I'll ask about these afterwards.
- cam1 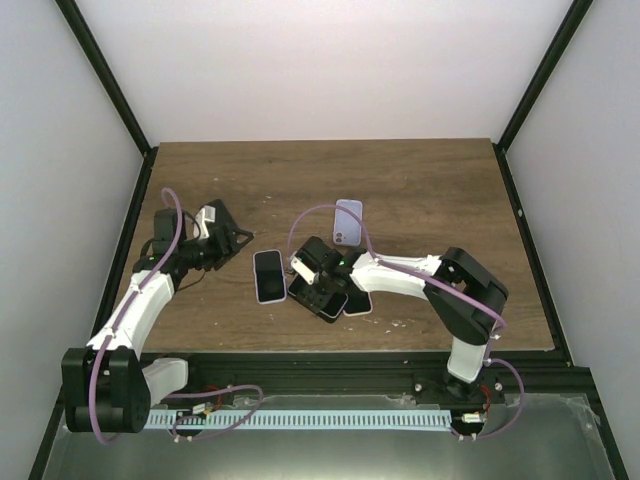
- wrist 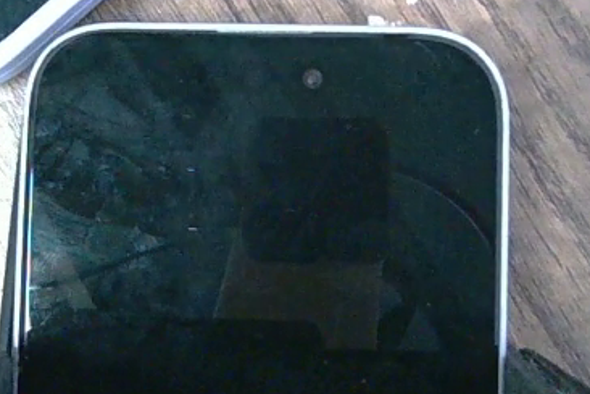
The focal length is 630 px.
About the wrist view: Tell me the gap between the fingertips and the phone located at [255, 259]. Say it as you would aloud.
twenty-one millimetres
